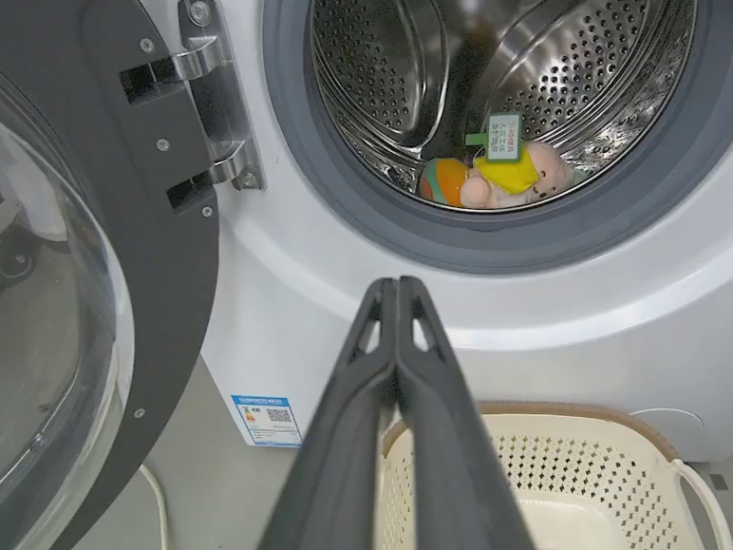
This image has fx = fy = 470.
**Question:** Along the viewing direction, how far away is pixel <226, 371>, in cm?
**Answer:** 53.6 cm

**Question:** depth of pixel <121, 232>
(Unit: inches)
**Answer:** 11.6 in

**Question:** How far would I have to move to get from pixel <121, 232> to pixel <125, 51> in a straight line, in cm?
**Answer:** 10.5 cm

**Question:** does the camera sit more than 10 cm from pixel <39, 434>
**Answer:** Yes

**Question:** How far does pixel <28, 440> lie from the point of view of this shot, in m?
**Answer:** 0.304 m

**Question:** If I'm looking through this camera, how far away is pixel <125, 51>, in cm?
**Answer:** 26.5 cm

